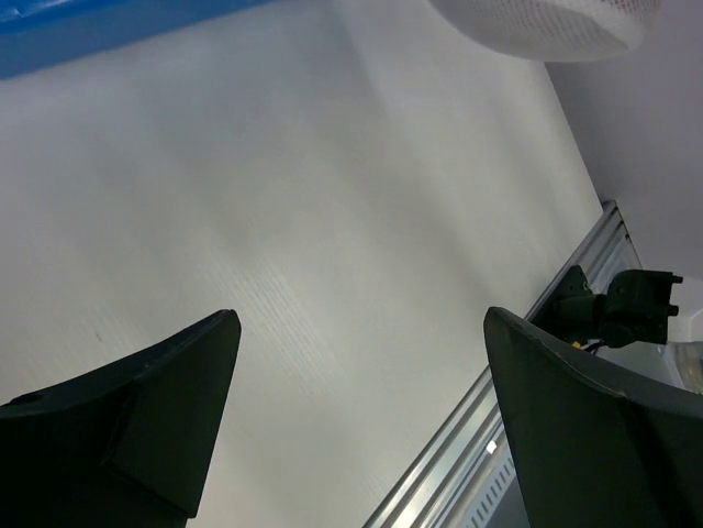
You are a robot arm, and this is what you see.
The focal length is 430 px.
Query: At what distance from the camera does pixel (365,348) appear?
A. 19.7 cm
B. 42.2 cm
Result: B
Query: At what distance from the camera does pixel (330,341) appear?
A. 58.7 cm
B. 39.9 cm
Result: B
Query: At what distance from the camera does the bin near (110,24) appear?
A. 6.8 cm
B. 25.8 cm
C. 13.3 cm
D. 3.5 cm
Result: B
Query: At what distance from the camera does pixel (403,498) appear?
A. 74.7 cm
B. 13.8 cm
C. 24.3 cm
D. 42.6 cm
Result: D
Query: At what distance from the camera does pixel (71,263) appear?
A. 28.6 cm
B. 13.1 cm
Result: A
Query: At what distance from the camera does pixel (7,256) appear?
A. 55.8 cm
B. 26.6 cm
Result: B
